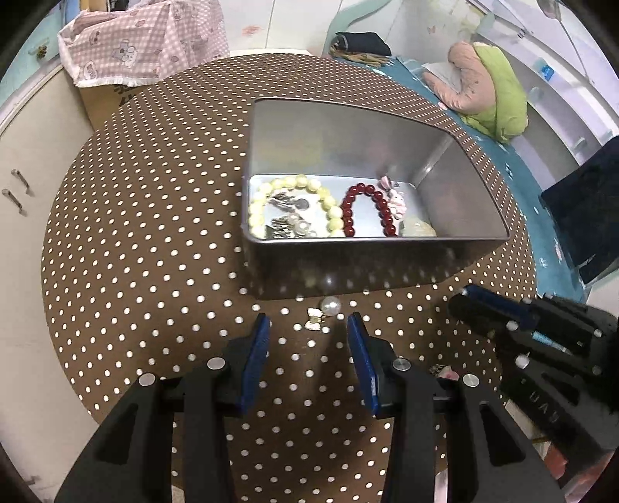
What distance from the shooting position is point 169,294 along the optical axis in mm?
124

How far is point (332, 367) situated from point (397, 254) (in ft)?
0.24

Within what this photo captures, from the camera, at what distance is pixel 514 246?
0.20 meters

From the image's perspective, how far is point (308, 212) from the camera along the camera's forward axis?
0.519 ft

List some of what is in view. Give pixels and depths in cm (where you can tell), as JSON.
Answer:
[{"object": "loose earring", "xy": [329, 305], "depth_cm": 13.1}, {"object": "red bracelet", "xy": [367, 193]}, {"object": "pink charm", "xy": [395, 193], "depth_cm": 18.0}, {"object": "yellow bracelet", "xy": [293, 185]}, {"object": "round dotted table", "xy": [154, 217], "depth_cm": 14.2}, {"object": "metal tin", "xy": [371, 255], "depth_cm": 9.3}]

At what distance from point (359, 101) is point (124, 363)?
35.3 centimetres

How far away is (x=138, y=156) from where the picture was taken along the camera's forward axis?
160 mm

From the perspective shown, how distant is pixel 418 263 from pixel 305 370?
0.08m

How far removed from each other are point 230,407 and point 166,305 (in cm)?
8.6

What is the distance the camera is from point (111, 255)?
123 mm

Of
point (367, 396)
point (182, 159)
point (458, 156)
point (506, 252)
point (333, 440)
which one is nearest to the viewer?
point (367, 396)

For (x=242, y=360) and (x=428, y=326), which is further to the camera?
(x=428, y=326)

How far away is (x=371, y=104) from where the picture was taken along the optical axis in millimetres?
259

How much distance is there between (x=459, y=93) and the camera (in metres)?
0.94

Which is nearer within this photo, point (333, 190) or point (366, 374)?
point (366, 374)

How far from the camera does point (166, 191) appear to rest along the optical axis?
15.1 cm

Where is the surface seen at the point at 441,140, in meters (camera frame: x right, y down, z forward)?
(0.098, -0.090, 0.145)

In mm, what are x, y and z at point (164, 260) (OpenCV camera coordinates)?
(-93, 0, 131)
